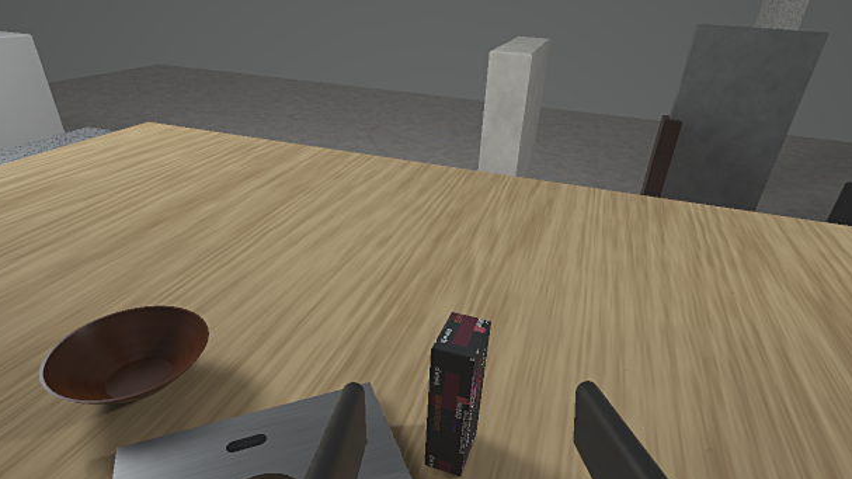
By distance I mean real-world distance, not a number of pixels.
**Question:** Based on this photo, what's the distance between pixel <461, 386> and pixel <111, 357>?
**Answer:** 24.8 centimetres

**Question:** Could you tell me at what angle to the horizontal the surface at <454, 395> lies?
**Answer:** 90°

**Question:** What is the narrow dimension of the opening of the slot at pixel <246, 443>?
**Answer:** 0.8 centimetres

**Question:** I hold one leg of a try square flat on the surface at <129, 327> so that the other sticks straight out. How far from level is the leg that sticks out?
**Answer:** 44°

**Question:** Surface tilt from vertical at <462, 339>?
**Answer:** 90°

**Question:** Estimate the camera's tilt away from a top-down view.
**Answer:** 63°

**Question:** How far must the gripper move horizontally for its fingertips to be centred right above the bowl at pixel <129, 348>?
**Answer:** 24.1 centimetres

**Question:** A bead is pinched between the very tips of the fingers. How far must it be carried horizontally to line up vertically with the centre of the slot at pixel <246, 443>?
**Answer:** 13.6 centimetres

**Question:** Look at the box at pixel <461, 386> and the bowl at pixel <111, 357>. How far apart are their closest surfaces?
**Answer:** 15.2 centimetres

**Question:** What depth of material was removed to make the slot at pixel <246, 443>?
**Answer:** 0.7 centimetres

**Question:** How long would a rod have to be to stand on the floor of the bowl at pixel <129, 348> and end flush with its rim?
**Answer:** 2.5 centimetres

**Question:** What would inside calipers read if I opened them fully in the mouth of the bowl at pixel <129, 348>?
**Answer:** 9.0 centimetres

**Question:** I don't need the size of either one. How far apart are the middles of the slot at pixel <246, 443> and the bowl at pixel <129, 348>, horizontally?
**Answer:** 10.5 centimetres

